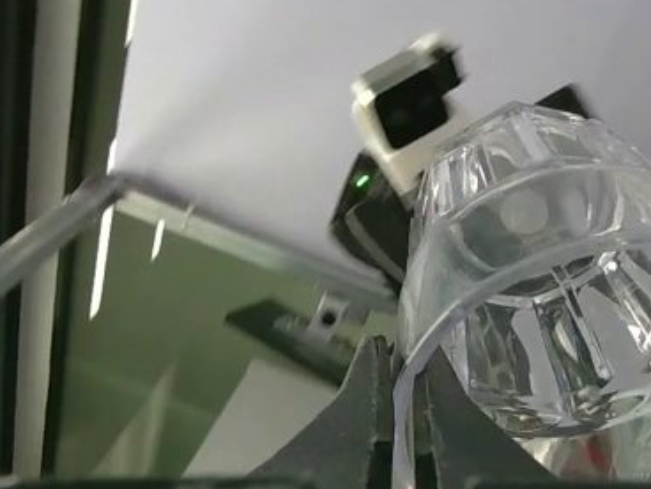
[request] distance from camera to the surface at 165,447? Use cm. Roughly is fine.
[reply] Approximately 373 cm.
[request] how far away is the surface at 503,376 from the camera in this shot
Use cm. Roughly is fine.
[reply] Approximately 16 cm.
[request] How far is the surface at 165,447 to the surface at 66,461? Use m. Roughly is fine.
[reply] Approximately 0.68 m.
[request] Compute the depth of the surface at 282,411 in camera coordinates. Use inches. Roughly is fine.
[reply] 115 in from the camera.
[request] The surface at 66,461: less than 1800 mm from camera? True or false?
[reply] false
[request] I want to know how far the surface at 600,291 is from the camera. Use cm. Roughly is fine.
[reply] The depth is 16 cm.
